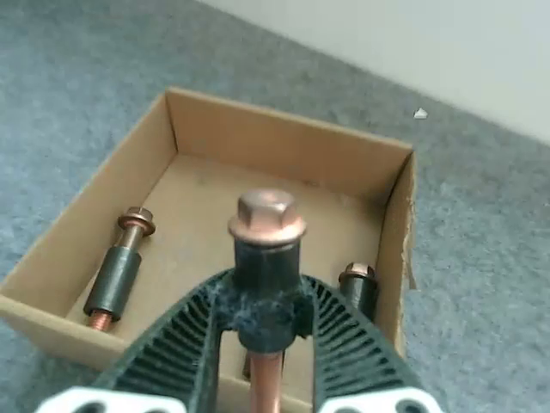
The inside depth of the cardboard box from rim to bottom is 0.052 metres.
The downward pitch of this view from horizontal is 50 degrees.
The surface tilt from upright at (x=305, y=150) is 0 degrees.
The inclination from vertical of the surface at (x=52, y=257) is 1 degree.
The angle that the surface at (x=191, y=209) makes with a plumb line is 88 degrees.
